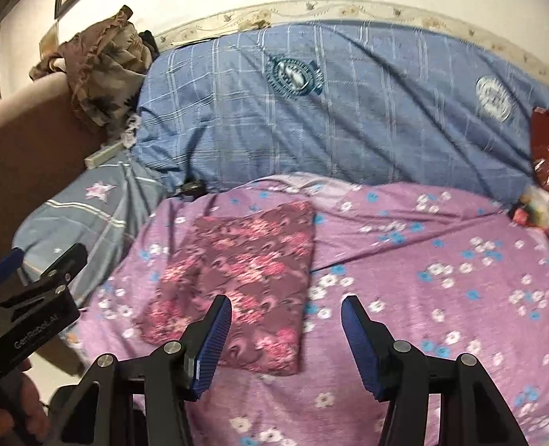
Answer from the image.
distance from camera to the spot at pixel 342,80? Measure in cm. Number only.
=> 47.8
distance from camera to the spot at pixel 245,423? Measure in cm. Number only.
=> 20.8
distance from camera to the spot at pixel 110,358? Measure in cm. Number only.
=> 6.1
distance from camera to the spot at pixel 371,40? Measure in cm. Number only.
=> 43.4
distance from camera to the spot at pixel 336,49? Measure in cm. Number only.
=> 46.0
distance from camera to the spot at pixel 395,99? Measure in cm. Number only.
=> 45.7
